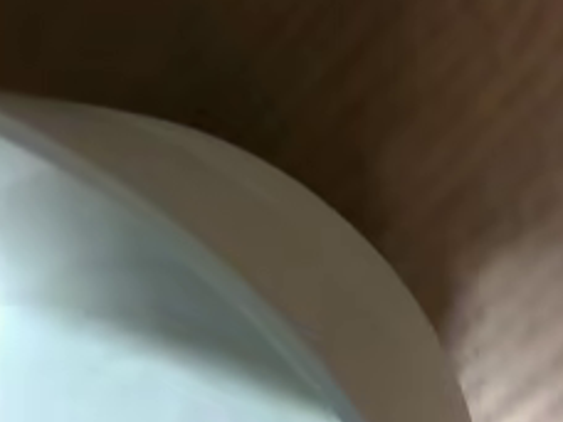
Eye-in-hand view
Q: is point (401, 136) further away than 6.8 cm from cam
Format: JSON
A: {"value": true}
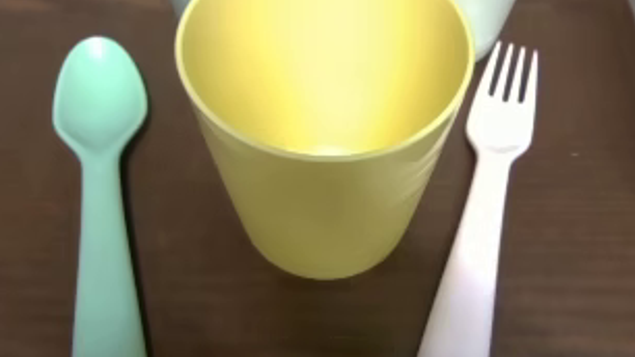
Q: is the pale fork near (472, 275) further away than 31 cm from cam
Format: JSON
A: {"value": false}
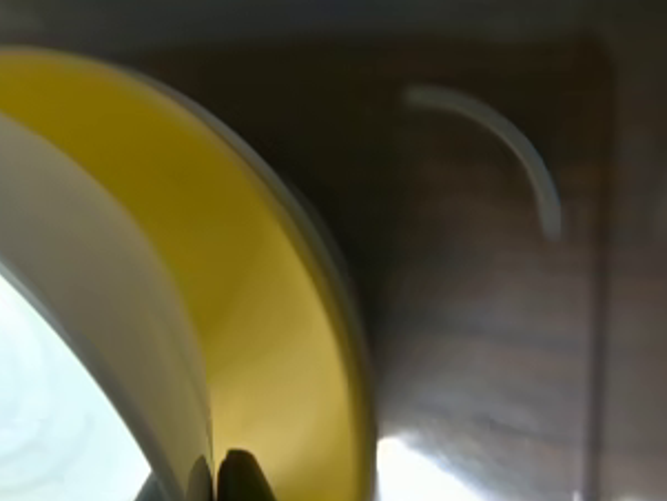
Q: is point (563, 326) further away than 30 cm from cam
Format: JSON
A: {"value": false}
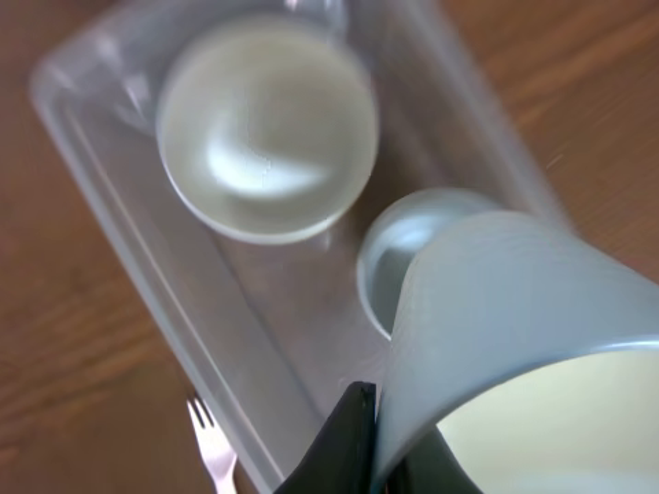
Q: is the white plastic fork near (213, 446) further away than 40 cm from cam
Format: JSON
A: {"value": false}
